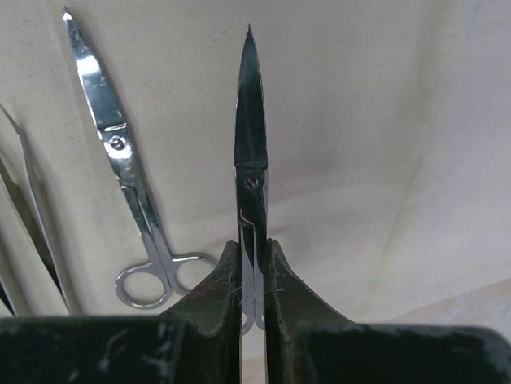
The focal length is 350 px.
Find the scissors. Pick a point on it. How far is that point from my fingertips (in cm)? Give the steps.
Where the fingertips would meet: pixel (256, 246), depth ~ 14.9 cm
Scissors: pixel (249, 128), depth ~ 11.0 cm
Forward = object depth - fingertip depth = 11.0 - 14.9 = -3.9 cm
Right of the fingertips ~ -0.1 cm
Down from the fingertips ~ -4.2 cm
Total distance = sqrt(forward**2 + right**2 + down**2) = sqrt((-3.9)**2 + (-0.1)**2 + (-4.2)**2) = 5.7 cm
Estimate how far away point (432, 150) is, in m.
0.18
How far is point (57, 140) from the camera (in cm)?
13.1
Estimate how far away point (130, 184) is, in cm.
14.7
